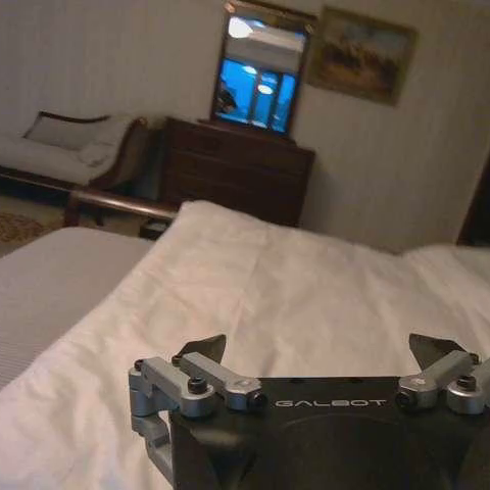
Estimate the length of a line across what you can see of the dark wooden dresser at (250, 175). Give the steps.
Physical size ≈ 110.9 cm
Edge pixels: (164, 159), (305, 186)
Size in the image = √((305 - 164)² + (186 - 159)²) = 144 px
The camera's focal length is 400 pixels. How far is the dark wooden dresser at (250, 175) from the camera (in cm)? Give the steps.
Distance = focal length · physical size / size in the image = 400 · 110.9 / 144 = 308.1 cm
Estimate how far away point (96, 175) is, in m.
2.884
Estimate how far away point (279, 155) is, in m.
3.092
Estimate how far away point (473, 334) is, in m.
1.154
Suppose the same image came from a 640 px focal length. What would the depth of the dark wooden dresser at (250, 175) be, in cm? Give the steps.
Distance = focal length · physical size / size in the image = 640 · 110.9 / 144 = 492.9 cm
